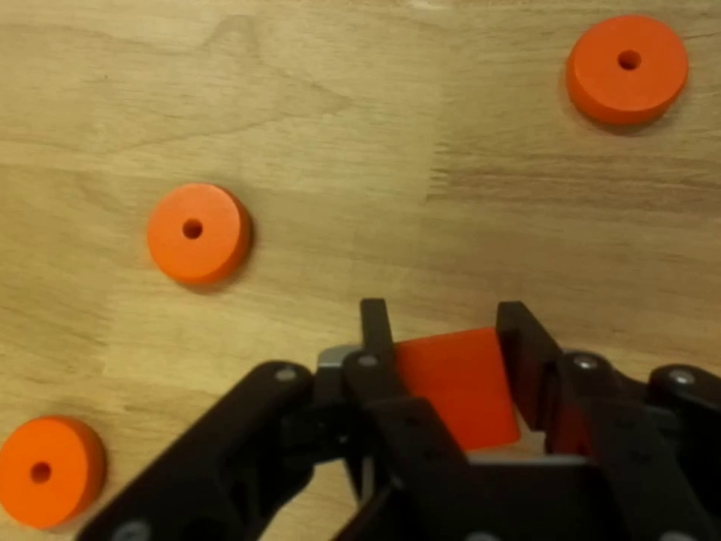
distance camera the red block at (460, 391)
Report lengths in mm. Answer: Roughly 150 mm.
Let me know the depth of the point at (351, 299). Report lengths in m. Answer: Roughly 0.192 m.
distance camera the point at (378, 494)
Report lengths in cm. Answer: Roughly 9.0 cm.
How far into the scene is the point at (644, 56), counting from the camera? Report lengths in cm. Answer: Roughly 18.5 cm.
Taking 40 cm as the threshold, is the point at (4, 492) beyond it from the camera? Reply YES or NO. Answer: NO.
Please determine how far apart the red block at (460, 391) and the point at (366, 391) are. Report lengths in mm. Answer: Roughly 44 mm.
